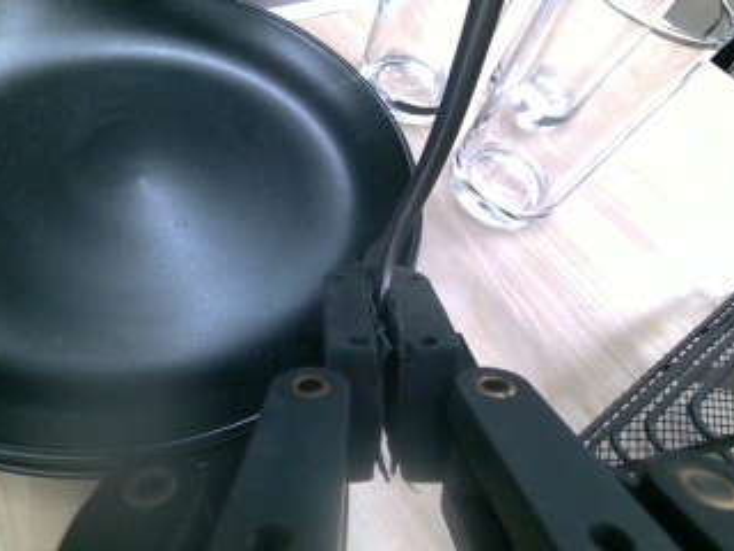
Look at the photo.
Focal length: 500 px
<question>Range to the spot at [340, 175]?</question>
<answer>21 cm.</answer>
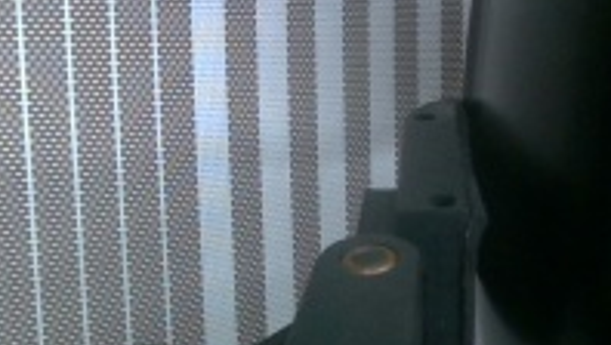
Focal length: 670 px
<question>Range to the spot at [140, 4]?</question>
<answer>23 cm.</answer>
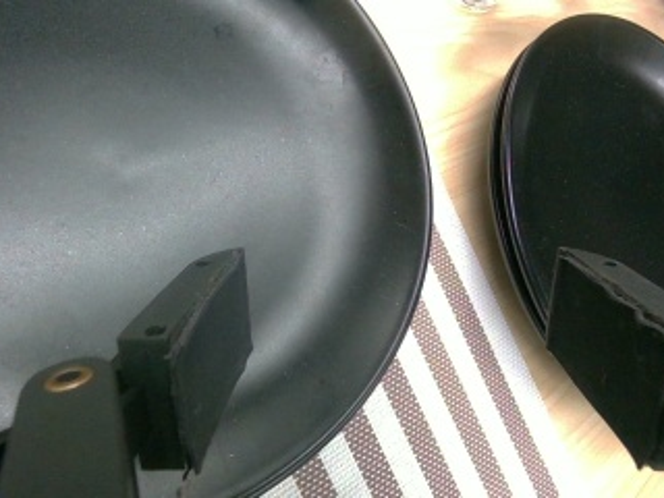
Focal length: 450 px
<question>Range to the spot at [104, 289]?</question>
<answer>14 cm.</answer>
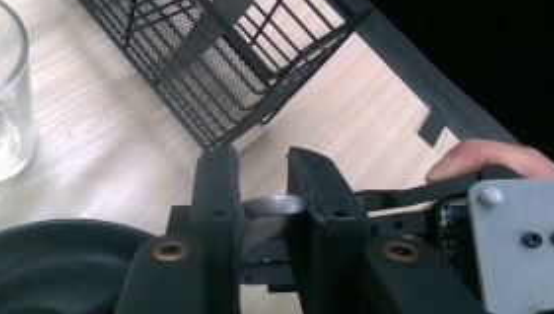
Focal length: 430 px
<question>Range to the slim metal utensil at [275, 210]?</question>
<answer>9 cm.</answer>
